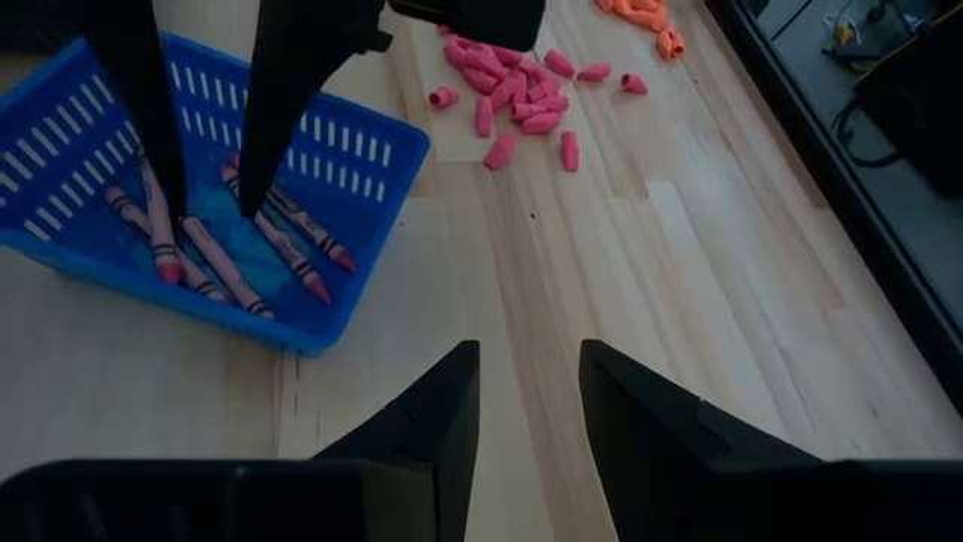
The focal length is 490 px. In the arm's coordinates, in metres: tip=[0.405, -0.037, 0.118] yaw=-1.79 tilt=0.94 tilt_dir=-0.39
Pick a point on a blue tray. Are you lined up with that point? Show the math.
Blue tray: pixel (349, 167)
Going straight down, the gripper lands at: (446, 464)
Error right in the image ≈ -0.061 m
Error up in the image ≈ 0.134 m
Image right, in the arm's axes = (cos(yaw), sin(yaw)) = (cos(-1.79), sin(-1.79)) = (-0.217, -0.976)
Image up, in the arm's axes = (-sin(yaw), cos(yaw)) = (0.976, -0.217)
Move = error right * image right + error up * image up = -0.061 * (-0.217, -0.976) + 0.134 * (0.976, -0.217) = (0.144, 0.030) m
New position = tip + move = (0.405, -0.037) + (0.144, 0.030) = (0.549, -0.007) m
Length of the move = sqrt(0.144^2 + 0.030^2) = 0.147 m
Lined up (within 0.02 m)? 0.147 >= 0.02, so no
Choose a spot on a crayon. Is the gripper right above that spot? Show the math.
Crayon: pixel (128, 216)
Going straight down, the gripper lands at: (446, 464)
Error right in the image ≈ -0.154 m
Error up in the image ≈ 0.098 m
Image right, in the arm's axes = (cos(yaw), sin(yaw)) = (cos(-1.79), sin(-1.79)) = (-0.217, -0.976)
Image up, in the arm's axes = (-sin(yaw), cos(yaw)) = (0.976, -0.217)
Move = error right * image right + error up * image up = -0.154 * (-0.217, -0.976) + 0.098 * (0.976, -0.217) = (0.129, 0.129) m
New position = tip + move = (0.405, -0.037) + (0.129, 0.129) = (0.534, 0.092) m
Length of the move = sqrt(0.129^2 + 0.129^2) = 0.182 m
Lined up (within 0.02 m)? 0.182 >= 0.02, so no
